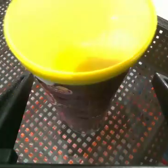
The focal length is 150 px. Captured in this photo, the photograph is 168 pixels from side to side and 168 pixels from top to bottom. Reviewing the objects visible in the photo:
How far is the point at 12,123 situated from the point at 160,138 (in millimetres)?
222

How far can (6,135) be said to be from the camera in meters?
0.080

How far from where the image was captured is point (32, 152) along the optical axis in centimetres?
23.2

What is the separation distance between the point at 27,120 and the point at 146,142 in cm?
18.9

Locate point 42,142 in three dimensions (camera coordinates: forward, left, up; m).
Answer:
(0.236, 0.065, -0.091)

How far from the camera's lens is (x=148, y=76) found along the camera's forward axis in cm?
26.5

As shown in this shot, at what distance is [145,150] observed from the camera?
0.753ft

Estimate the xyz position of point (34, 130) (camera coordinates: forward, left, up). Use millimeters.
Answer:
(241, 79, -74)

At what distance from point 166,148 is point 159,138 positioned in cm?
1.6

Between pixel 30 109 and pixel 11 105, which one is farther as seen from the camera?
pixel 30 109

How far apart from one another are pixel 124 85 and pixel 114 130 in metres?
0.077

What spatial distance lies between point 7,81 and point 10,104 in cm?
20.4

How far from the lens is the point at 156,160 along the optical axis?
22.3 centimetres

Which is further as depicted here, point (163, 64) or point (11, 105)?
point (163, 64)

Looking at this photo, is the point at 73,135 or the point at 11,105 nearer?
the point at 11,105

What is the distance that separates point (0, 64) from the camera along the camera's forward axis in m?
0.281

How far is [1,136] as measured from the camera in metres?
0.076

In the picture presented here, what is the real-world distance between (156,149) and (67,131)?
0.446ft

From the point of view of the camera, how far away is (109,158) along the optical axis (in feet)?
0.746

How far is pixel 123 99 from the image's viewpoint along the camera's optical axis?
0.832 feet

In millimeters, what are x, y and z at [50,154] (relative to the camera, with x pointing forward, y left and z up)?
(231, 52, -108)
